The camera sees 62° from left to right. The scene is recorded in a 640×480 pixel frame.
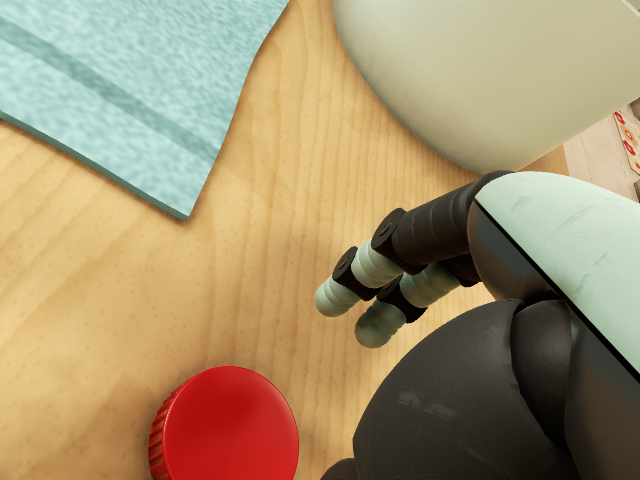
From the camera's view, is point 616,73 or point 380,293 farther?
point 616,73

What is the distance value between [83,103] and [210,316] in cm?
11.1

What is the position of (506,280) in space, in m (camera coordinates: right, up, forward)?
(0.032, -0.007, 0.091)

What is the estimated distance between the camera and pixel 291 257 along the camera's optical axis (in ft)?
0.888

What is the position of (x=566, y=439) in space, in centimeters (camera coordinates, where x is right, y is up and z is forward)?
(3.1, -2.5, 6.6)

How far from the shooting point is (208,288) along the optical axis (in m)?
0.234

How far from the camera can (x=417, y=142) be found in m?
0.397

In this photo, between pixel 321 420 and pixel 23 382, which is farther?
pixel 321 420

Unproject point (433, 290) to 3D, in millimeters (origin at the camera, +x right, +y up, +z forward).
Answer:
(39, -17, 184)

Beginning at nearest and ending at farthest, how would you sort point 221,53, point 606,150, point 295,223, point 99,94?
point 99,94, point 295,223, point 221,53, point 606,150

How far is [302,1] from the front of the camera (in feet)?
1.319

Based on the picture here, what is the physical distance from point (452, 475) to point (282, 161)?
0.244 metres

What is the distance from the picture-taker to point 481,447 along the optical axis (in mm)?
72

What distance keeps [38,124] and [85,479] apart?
0.459 feet

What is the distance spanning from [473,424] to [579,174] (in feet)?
9.928

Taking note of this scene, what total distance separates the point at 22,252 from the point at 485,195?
0.551 ft

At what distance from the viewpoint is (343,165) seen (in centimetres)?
33.2

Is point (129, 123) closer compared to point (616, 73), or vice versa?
point (129, 123)

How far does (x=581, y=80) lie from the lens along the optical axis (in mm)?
340

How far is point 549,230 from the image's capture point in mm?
86

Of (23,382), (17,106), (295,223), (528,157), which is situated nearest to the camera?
(23,382)

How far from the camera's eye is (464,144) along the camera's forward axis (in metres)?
0.395

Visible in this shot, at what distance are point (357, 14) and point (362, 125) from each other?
0.090m
